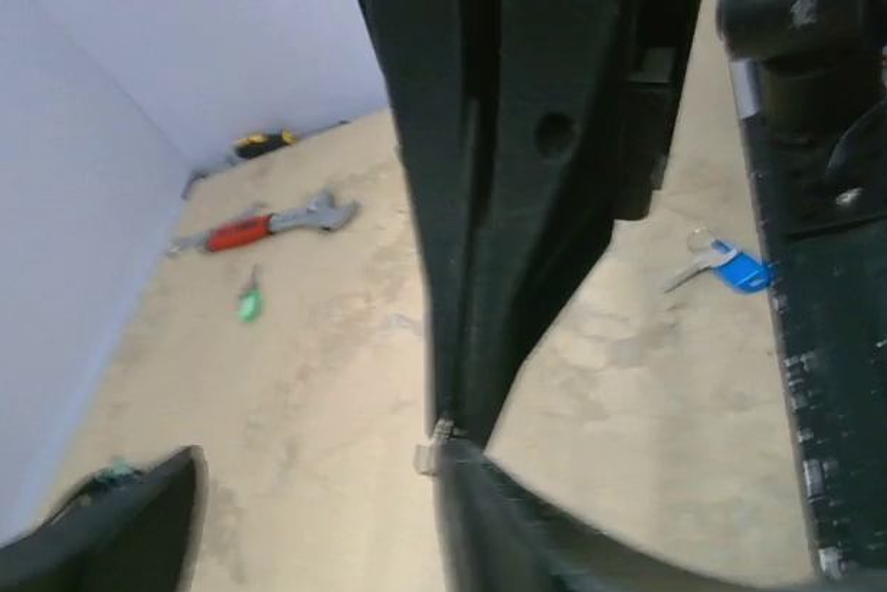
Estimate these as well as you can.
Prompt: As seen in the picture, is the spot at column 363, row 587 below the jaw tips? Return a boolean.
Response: True

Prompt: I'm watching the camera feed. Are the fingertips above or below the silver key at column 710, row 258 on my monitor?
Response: Below

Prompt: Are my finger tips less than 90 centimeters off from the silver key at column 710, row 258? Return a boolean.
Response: True

